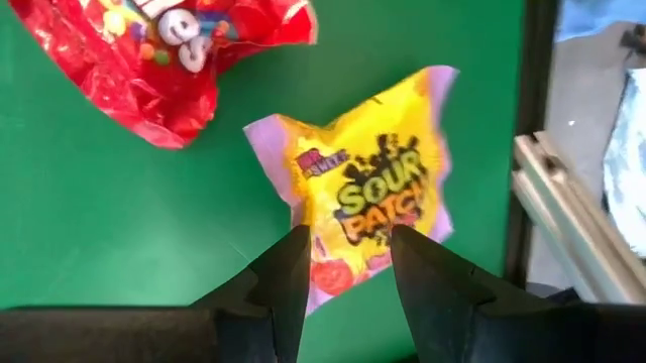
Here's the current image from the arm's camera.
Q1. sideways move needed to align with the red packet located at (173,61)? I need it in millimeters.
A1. 52 millimeters to the left to line up with the red packet located at (173,61).

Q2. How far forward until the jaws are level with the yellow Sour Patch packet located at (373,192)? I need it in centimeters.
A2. Something like 0.7 centimeters.

